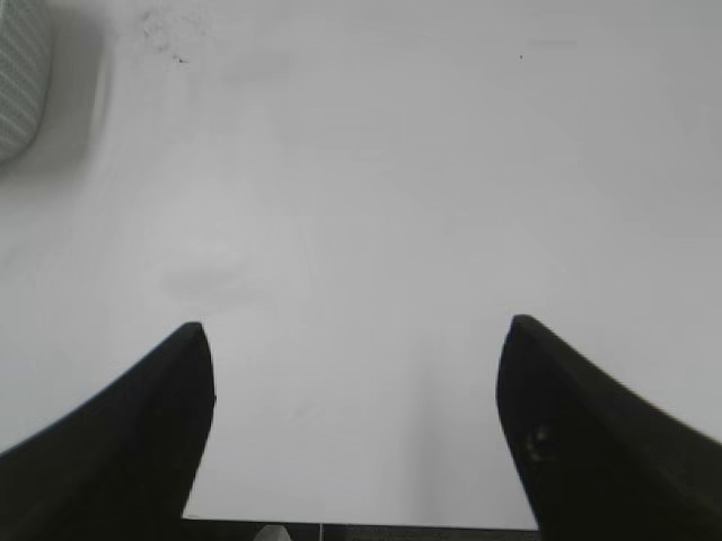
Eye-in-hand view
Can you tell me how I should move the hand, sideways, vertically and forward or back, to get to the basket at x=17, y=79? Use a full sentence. The gripper-frame move from the fingertips to the basket at x=17, y=79 is 7.9 inches to the left, 1.1 inches up and 10.1 inches forward.
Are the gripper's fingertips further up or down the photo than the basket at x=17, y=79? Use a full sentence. In the photo, the gripper's fingertips appear further down.
